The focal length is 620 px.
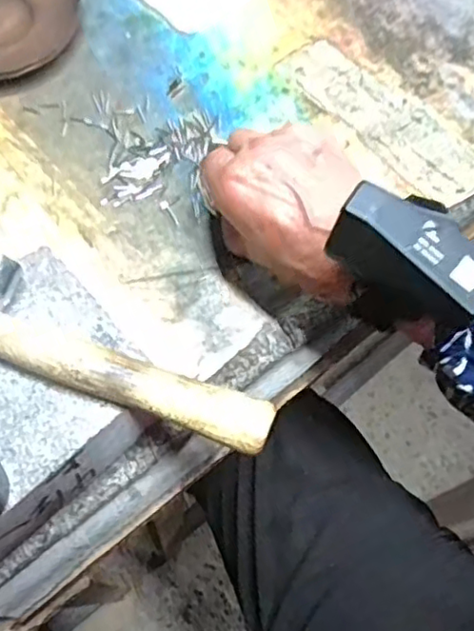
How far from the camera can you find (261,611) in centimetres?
39.5

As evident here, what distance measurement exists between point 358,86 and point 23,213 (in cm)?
23.6

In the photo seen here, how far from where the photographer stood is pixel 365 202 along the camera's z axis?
0.875 feet

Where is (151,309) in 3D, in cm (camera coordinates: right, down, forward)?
(-5.0, -0.2, 36.3)

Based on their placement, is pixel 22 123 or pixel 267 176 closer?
pixel 267 176

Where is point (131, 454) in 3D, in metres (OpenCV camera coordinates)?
(-0.055, 0.073, 0.317)

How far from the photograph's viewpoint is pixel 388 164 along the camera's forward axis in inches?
16.71

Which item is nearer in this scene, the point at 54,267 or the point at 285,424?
the point at 54,267

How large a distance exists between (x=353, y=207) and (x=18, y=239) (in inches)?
8.29

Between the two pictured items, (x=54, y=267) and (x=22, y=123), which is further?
(x=22, y=123)

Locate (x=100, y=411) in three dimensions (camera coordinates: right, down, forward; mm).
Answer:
(-62, 44, 273)

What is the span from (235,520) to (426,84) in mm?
319

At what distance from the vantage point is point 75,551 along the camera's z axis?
0.30 m

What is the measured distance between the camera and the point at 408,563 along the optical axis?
36.5 centimetres

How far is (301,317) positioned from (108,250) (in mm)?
123

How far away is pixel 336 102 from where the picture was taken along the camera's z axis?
441 millimetres

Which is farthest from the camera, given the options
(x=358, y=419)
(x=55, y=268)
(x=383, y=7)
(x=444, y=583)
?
(x=358, y=419)

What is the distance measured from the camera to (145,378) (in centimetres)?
26.6

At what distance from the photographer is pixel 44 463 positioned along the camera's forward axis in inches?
10.30

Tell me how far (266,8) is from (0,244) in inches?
9.89

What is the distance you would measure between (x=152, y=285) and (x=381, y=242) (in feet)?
0.50

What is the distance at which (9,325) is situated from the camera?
274mm

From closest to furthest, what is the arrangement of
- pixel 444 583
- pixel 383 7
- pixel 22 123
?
pixel 444 583 < pixel 22 123 < pixel 383 7
